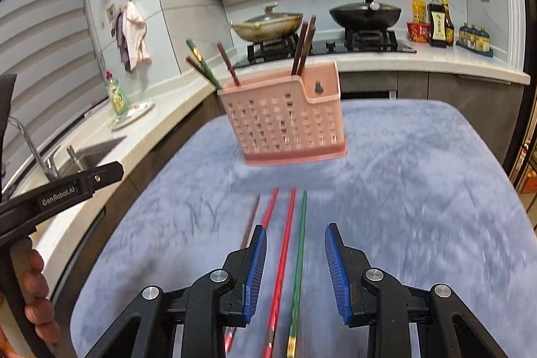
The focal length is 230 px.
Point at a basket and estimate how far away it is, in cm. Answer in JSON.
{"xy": [284, 119], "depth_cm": 34.1}
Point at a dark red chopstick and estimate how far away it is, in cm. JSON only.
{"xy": [267, 352], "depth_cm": 16.5}
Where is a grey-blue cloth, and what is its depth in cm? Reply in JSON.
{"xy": [419, 194], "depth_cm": 27.8}
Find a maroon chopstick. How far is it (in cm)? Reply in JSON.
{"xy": [305, 24], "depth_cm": 24.5}
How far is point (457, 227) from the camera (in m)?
0.223
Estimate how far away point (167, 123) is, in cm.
56.6
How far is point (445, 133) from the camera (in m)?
0.372
